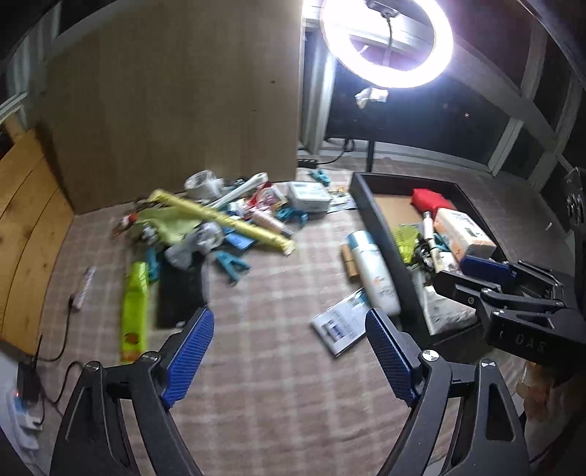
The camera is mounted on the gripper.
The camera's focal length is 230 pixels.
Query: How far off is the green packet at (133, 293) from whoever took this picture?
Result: 26.6 centimetres
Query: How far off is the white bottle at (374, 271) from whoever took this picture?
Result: 30.4 centimetres
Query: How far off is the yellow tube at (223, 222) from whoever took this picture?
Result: 33.3 centimetres
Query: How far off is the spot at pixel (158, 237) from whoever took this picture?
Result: 30.3 centimetres
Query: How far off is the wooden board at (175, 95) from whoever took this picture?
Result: 29.0 centimetres
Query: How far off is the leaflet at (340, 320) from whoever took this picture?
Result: 28.0 centimetres
